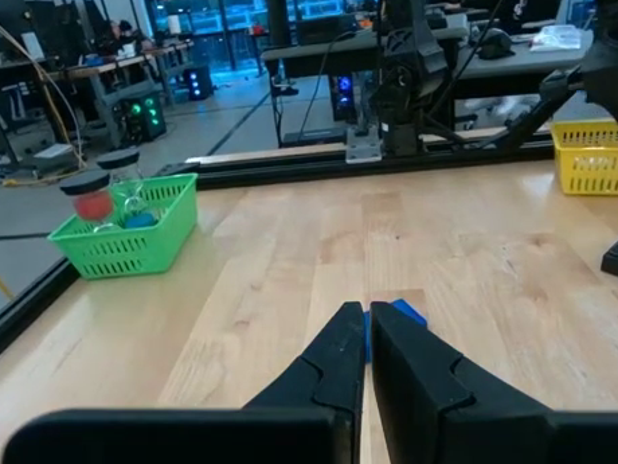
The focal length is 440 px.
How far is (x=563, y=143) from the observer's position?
0.537m

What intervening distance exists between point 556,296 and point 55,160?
3945 mm

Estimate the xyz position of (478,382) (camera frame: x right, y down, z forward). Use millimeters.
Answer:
(26, 23, 64)

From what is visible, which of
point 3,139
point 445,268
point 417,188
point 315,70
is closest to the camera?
point 445,268

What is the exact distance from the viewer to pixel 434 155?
1.959ft

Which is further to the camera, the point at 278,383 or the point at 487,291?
the point at 487,291

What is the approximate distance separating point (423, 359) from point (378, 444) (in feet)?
0.623

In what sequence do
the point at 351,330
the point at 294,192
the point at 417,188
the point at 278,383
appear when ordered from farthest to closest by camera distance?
the point at 294,192, the point at 417,188, the point at 351,330, the point at 278,383

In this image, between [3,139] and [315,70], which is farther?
[3,139]

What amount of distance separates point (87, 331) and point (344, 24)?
37.90 inches

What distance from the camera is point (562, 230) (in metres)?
0.409

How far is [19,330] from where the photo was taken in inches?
14.87

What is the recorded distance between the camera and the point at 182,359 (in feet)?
1.058

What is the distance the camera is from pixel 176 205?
18.26 inches

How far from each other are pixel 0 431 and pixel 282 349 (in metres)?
0.190

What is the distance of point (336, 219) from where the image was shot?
1.634 feet

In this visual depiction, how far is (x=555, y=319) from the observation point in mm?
303

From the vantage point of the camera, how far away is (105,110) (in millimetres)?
3717

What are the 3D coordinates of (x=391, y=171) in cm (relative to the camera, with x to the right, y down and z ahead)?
(11.5, -8.4, 60.6)

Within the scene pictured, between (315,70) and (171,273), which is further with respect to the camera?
(315,70)

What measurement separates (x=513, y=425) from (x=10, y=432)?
13.39 inches

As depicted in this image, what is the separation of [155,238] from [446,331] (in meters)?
0.278

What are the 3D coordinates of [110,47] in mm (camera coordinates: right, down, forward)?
(-1680, -1561, 3746)
